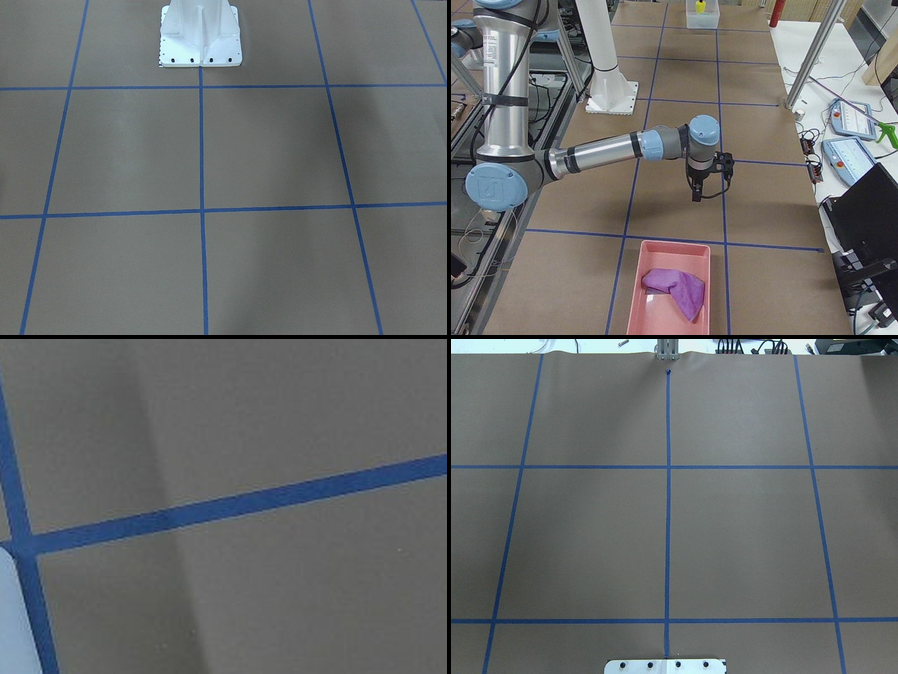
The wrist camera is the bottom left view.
[request] Where along the depth axis is the surface at (268, 470), counting from the camera?
[reply] 389 mm
[request] How far is the surface at (212, 421) from where the picture was taken?
[reply] 393 mm
[request] Tell me the distance from the camera to the surface at (278, 371).
[reply] 392 mm
[request] Distance between the surface at (278, 371) and the surface at (212, 421) please
[reply] 40 mm
[request] Let me know the depth of the surface at (111, 361).
[reply] 400 mm
[request] So how far away from us is the surface at (159, 391) in this picture?
[reply] 397 mm
